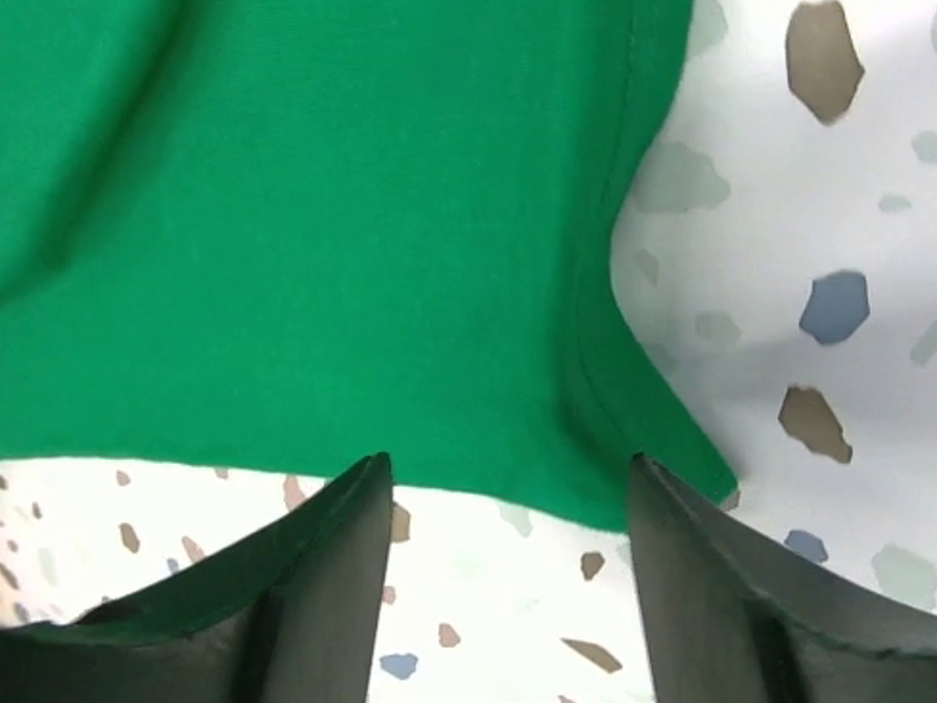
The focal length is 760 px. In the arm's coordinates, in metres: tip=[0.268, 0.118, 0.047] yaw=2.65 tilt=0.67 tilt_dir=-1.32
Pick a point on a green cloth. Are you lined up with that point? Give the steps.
Green cloth: pixel (255, 188)
Spot straight below the gripper: (575, 412)
Gap right in the picture ~ -0.095 m
Gap up in the picture ~ 0.044 m
Picture right, in the arm's axes = (cos(yaw), sin(yaw)) = (cos(2.65), sin(2.65)) = (-0.882, 0.472)
Picture up, in the arm's axes = (-sin(yaw), cos(yaw)) = (-0.472, -0.882)
Move = gap right * picture right + gap up * picture up = -0.095 * (-0.882, 0.472) + 0.044 * (-0.472, -0.882) = (0.063, -0.084) m
Target = tip + move = (0.268, 0.118) + (0.063, -0.084) = (0.331, 0.034) m
Length of the move = sqrt(0.063**2 + (-0.084)**2) = 0.105 m
Lined up (within 0.02 m)? 0.105 >= 0.02, so no
